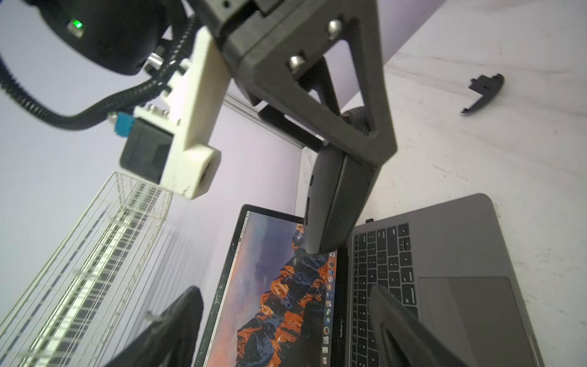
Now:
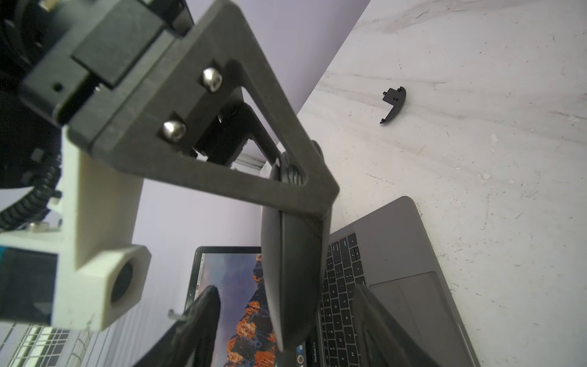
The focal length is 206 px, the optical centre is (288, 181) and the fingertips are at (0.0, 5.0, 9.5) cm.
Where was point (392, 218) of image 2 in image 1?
[460, 213]
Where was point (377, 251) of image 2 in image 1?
[433, 245]
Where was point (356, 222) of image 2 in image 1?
[411, 213]
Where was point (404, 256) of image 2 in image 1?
[469, 256]
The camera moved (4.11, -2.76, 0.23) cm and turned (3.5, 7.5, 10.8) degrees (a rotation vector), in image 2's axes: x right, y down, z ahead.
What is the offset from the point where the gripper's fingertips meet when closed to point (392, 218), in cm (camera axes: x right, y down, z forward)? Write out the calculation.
Same point in image 1: (460, 213)
Lens distortion: small
Without the rotation = (460, 213) rotated by (-3.5, -7.5, -10.8) degrees = (423, 195)
Disparity in x = 423 - 392 = 31 px
Pixels from centre = 423 - 288 = 135 px
Depth = (focal length × move right - pixels from centre × move ahead) / disparity = (206 × 4.11 - 135 × 0.23) / 31 = (846.66 - 31.05) / 31 = 815.61 / 31 = 26.3 cm
Right of the camera ≈ 13.2 cm
Down from the camera ≈ 4.4 cm
Offset = (right, down, depth) - fingertips = (13.2, 4.4, 26.3) - (0.0, 5.0, 9.5) = (13.2, -0.6, 16.8) cm
If I closed now, would that point be between the fingertips? no
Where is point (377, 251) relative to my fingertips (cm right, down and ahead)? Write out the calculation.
Same point in image 1: (433, 245)
Lens distortion: small
Without the rotation = (433, 245) rotated by (-3.5, -7.5, -10.8) degrees = (408, 229)
Disparity in x = 408 - 377 = 31 px
Pixels from centre = 408 - 288 = 120 px
Depth = (focal length × move right - pixels from centre × move ahead) / disparity = (206 × 4.11 - 120 × 0.23) / 31 = (846.66 - 27.6) / 31 = 819.06 / 31 = 26.4 cm
Right of the camera ≈ 11.4 cm
Down from the camera ≈ 8.4 cm
Offset = (right, down, depth) - fingertips = (11.4, 8.4, 26.4) - (0.0, 5.0, 9.5) = (11.4, 3.4, 16.9) cm
If I closed now, would that point be between the fingertips? no
